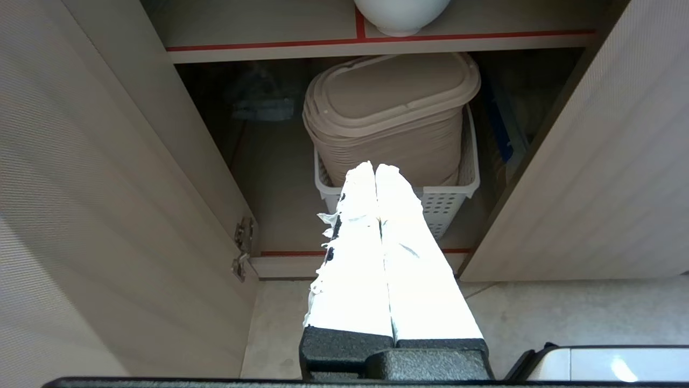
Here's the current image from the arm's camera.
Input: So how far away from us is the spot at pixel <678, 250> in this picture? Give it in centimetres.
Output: 56.4 cm.
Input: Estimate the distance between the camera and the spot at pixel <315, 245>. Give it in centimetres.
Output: 72.3 cm.
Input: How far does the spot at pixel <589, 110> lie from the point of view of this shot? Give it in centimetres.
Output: 31.0 cm.
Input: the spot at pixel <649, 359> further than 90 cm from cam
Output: Nope.
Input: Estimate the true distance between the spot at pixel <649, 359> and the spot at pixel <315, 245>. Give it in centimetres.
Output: 53.6 cm.
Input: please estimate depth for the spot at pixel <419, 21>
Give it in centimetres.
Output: 36.2 cm.
